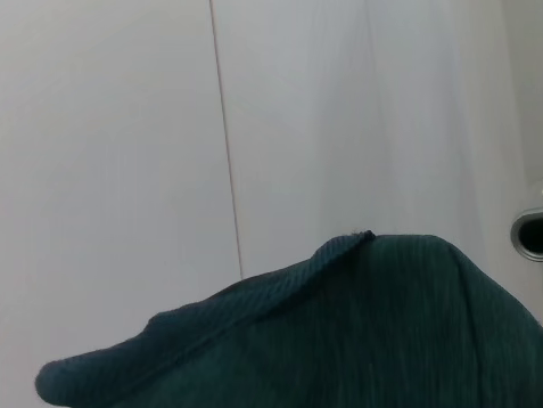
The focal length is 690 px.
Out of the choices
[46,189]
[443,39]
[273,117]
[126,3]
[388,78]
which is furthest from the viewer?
[443,39]

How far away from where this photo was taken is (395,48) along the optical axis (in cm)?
106.7

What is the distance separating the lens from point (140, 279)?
587 millimetres

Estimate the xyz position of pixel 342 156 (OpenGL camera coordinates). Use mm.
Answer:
(91, 61, -888)

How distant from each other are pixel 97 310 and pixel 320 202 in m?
0.35

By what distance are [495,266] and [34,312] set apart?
39.01 inches

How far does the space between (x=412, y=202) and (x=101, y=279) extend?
600 mm

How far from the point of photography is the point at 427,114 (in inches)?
44.53

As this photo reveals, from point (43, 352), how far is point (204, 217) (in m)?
0.21

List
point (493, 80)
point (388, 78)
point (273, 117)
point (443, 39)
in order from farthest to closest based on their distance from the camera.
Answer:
point (493, 80), point (443, 39), point (388, 78), point (273, 117)

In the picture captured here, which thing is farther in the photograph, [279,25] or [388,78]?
[388,78]

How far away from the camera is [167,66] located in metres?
0.65

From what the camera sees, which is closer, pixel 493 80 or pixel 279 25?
pixel 279 25

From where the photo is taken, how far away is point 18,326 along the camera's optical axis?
49.3 cm

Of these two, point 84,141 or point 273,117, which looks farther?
point 273,117

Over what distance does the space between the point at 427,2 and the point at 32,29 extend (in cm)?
82.9

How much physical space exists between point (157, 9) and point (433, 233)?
61.1 cm

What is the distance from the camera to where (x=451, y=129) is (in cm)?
120.6

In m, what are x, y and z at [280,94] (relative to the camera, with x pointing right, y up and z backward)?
(0.010, 0.126, -0.796)

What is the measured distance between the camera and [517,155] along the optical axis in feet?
4.95

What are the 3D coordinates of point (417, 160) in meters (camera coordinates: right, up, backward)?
(0.228, 0.069, -1.077)

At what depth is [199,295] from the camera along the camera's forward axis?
2.106 ft

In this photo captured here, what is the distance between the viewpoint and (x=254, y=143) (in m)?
0.74
